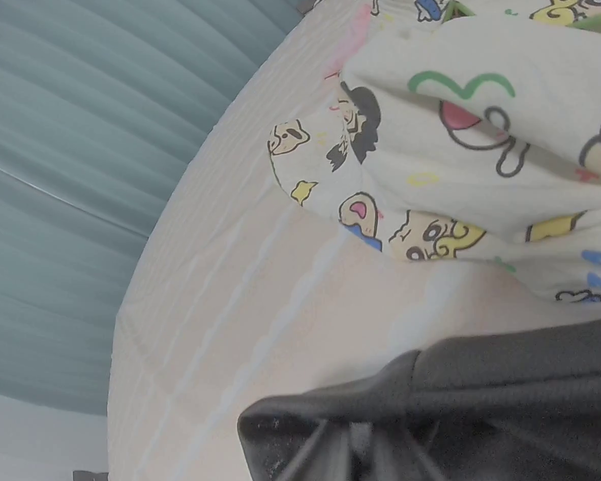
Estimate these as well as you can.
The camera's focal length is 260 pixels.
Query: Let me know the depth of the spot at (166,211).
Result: approx. 91.9 cm
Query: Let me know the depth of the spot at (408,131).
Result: approx. 8.9 cm
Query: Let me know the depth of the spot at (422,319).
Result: approx. 10.6 cm
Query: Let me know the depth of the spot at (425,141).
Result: approx. 8.4 cm
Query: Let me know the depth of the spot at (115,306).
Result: approx. 141.8 cm
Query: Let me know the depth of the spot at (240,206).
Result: approx. 32.7 cm
